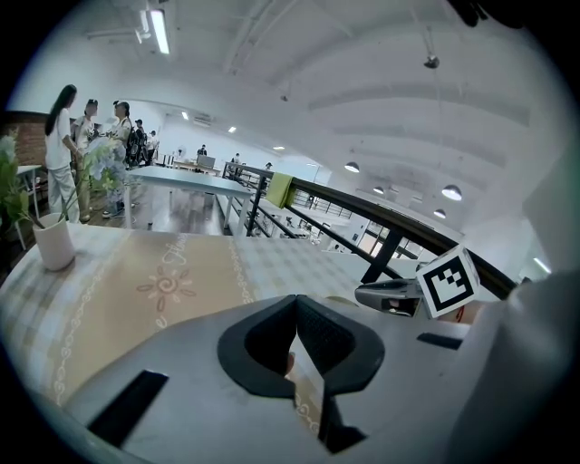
[request] For the log: distance between the surface at 361,136 and the surface at 331,303?
Options: 239 cm | 499 cm
[reply] 499 cm
[request] Guess how far the surface at 196,238 is from the lens.
Options: 22 cm | 35 cm
[reply] 35 cm
[request] Would you say the surface at 271,120 or the surface at 331,303 is farther from the camera?
Options: the surface at 271,120 | the surface at 331,303
[reply] the surface at 271,120
